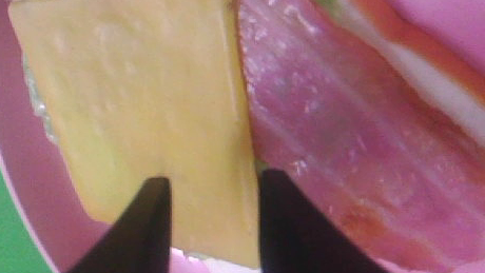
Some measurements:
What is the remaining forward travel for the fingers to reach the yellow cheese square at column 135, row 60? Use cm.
About 4.5 cm along the axis.
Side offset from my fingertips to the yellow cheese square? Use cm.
For the yellow cheese square: 2.0 cm left.
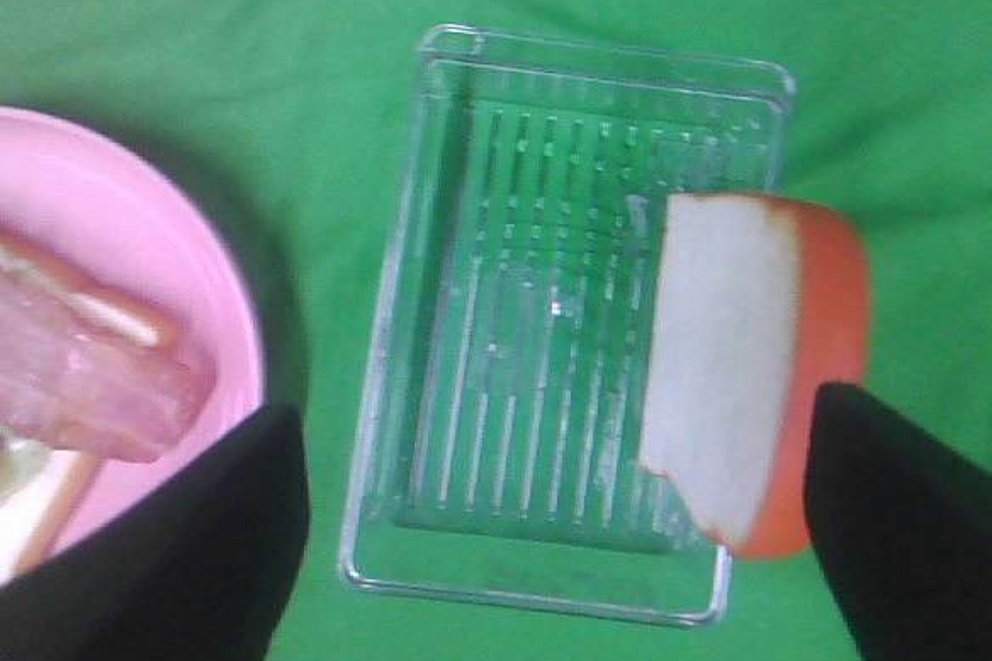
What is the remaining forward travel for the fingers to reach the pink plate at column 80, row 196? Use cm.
About 22.0 cm along the axis.
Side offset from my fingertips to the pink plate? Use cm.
For the pink plate: 17.6 cm left.
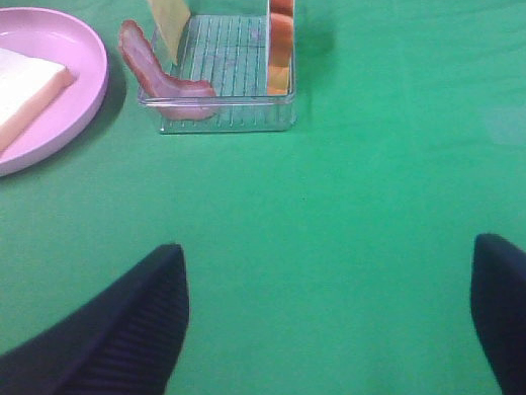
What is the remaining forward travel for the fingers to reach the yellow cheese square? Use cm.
About 42.1 cm along the axis.
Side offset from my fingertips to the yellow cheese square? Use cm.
For the yellow cheese square: 14.4 cm left.
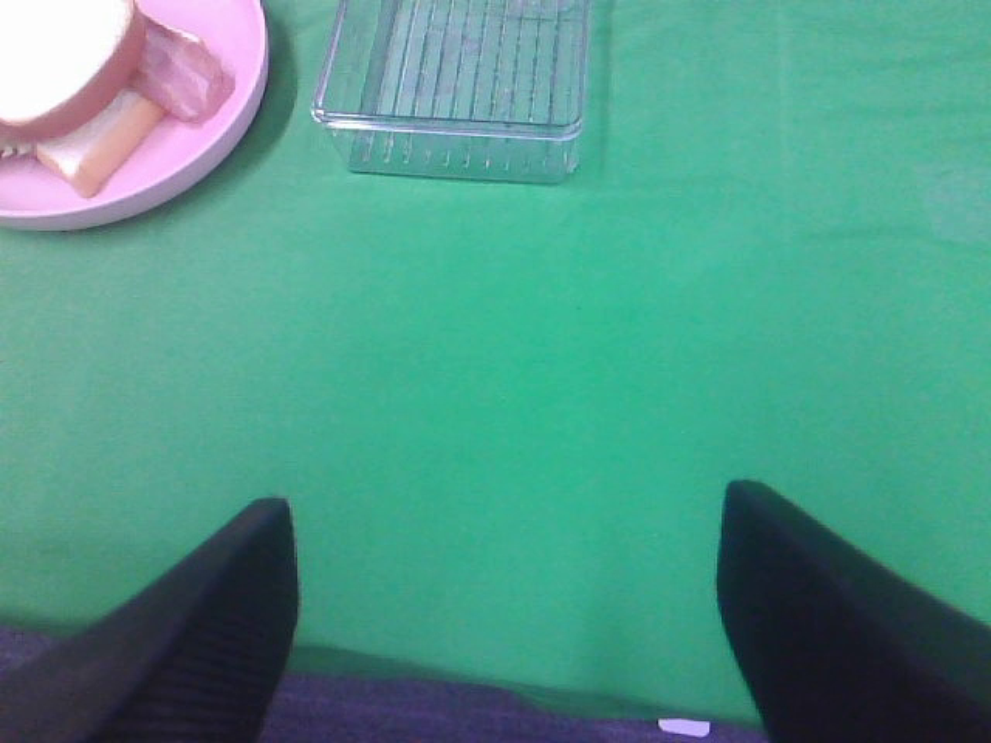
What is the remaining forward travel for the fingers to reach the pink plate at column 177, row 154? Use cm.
About 32.5 cm along the axis.
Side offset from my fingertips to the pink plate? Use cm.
For the pink plate: 16.2 cm left.
